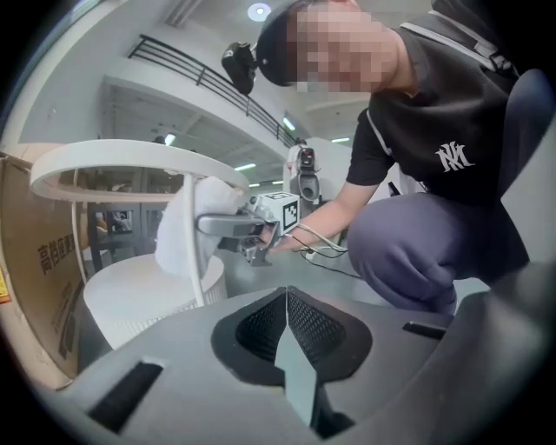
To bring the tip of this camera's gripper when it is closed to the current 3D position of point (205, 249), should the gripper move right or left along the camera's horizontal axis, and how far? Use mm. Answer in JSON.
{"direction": "left", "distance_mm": 130}

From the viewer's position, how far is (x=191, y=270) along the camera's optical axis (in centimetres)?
16.1

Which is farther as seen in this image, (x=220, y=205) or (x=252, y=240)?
(x=252, y=240)

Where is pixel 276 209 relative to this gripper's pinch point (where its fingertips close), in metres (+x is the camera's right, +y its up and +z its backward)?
(-0.021, 0.080, -0.141)

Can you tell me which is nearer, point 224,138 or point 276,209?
point 276,209

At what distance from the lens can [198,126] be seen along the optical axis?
7.794 feet

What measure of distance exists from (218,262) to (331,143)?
488.8 cm

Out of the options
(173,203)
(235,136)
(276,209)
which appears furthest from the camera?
(235,136)

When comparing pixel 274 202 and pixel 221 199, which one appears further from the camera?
pixel 274 202

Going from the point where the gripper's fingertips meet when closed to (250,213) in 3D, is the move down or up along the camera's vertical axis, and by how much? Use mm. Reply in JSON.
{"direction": "up", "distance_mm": 71}

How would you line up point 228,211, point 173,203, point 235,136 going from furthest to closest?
point 235,136 → point 228,211 → point 173,203

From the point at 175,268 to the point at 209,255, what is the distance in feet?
0.186

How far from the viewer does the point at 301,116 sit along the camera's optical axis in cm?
443.2

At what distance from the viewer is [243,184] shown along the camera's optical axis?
282mm

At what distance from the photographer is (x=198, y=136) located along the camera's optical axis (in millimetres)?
2729

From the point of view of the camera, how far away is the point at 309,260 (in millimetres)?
955

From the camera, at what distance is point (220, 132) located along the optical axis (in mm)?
2733

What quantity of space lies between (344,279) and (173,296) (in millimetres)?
731

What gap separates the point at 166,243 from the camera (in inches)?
5.78

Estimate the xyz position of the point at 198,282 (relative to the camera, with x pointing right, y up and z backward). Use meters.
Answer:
(-0.125, -0.089, -0.164)

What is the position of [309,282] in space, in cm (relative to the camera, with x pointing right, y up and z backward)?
(13.4, -31.0, -63.5)

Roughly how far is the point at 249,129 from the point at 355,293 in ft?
11.421

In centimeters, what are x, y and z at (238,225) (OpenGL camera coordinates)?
(-7.1, -0.5, -20.0)

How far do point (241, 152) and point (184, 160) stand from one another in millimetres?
4423

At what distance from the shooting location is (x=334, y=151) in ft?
12.838

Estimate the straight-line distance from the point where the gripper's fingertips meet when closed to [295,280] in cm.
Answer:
61.3
